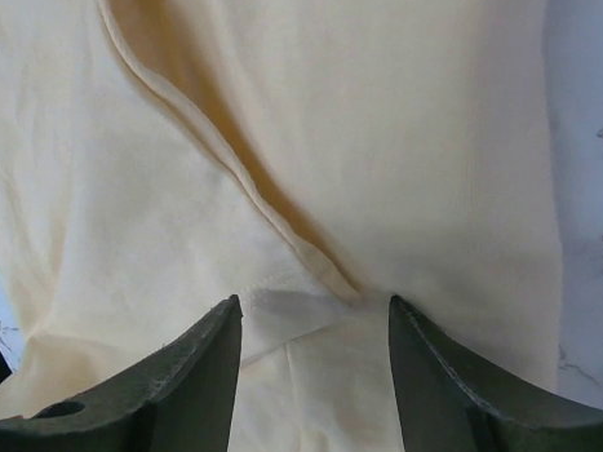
how far away is the spot at pixel <243, 75> from the camera in this shot
I need it in cm. Reply in plain English. -> Roughly 13.6 centimetres from the viewpoint.
how far away is the spot at pixel <336, 309> from the camera in this shot
I need it in cm. Reply in plain English. -> Roughly 15.6 centimetres from the viewpoint.
how far away is the spot at pixel <9, 279> from the camera in this shot
I need it in cm. Reply in plain English. -> Roughly 22.6 centimetres from the viewpoint.
how far away is the spot at pixel <466, 122> from the camera in this shot
I need it in cm. Reply in plain English. -> Roughly 11.6 centimetres from the viewpoint.
